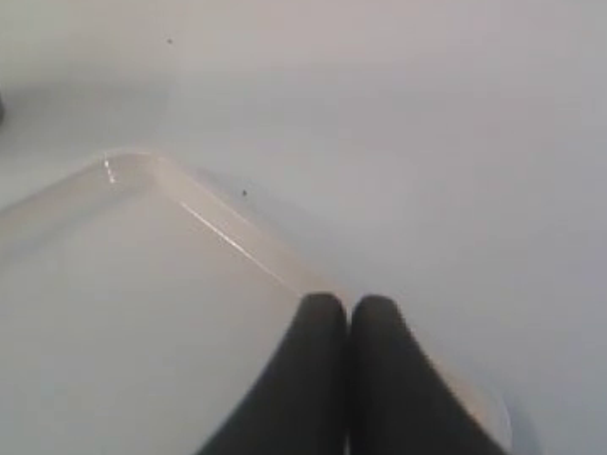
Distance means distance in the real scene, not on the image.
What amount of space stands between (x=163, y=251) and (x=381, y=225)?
98mm

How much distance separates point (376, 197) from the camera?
1.287 feet

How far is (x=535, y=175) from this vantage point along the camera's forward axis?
39.8 cm

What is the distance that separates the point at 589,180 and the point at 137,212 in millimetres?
214

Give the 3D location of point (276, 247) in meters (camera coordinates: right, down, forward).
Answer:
(-0.012, 0.009, 0.359)

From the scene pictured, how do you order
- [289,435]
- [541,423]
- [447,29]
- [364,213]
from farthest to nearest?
[447,29], [364,213], [541,423], [289,435]

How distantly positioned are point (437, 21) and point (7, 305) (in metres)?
0.316

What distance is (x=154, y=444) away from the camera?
0.298 m

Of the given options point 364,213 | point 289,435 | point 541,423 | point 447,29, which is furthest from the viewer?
point 447,29

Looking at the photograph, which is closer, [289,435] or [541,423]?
[289,435]

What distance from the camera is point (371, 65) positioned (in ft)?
1.601

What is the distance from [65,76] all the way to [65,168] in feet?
0.317

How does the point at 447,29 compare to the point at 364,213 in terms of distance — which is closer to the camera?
the point at 364,213

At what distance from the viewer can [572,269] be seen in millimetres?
347

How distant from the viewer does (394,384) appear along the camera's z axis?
0.304 ft

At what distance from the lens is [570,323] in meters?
0.325

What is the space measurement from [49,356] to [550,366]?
189 millimetres

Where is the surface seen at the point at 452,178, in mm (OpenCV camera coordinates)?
(72, -24, 400)

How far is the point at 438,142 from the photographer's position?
423 mm

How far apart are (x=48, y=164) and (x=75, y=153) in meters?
0.015

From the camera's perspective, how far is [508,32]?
510mm

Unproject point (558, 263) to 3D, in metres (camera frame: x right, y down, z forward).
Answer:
(0.108, 0.015, 0.351)

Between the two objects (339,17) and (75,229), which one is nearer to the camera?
(75,229)
